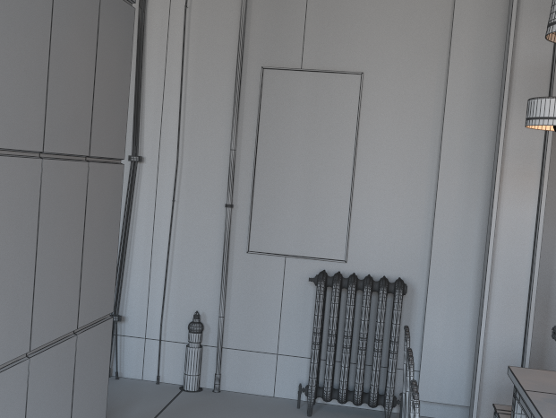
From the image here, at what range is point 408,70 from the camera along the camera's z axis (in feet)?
18.2

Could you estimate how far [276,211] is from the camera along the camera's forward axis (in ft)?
18.7

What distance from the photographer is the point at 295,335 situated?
18.7 feet

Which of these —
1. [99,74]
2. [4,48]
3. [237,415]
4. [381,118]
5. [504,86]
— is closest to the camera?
[4,48]

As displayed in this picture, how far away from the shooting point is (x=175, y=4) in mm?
5746

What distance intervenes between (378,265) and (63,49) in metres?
3.01

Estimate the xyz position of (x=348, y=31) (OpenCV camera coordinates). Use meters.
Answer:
(0.49, -1.24, 5.59)

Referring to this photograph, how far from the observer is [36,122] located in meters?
3.10

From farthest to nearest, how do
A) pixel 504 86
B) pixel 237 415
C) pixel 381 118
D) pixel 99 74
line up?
pixel 381 118 → pixel 237 415 → pixel 504 86 → pixel 99 74

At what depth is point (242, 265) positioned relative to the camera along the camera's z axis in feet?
18.8

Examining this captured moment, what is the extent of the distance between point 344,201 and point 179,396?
1792 millimetres

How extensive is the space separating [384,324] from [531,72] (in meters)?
1.84

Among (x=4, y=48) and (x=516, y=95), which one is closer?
(x=4, y=48)

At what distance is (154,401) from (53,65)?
2865 mm

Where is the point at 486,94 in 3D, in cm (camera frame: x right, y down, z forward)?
(137, -75, 531)

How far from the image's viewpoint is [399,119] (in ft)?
18.2

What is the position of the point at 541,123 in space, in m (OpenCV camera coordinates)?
(1.11, -0.36, 3.42)

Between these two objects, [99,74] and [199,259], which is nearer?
[99,74]

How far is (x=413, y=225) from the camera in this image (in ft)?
18.3

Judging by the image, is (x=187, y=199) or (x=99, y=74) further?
(x=187, y=199)

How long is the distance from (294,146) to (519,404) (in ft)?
8.65

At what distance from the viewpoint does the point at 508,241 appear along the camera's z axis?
16.0 feet

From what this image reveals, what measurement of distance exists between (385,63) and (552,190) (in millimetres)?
1407
